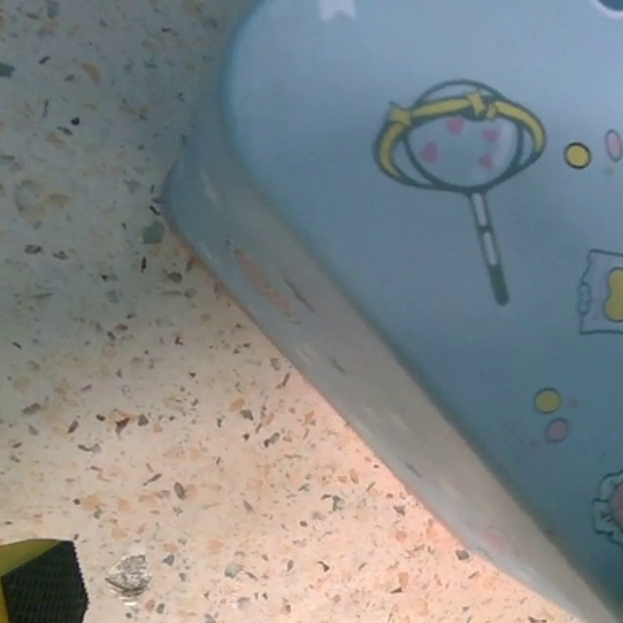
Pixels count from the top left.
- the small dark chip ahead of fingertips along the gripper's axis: 26 millimetres
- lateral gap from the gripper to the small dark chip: 52 millimetres left
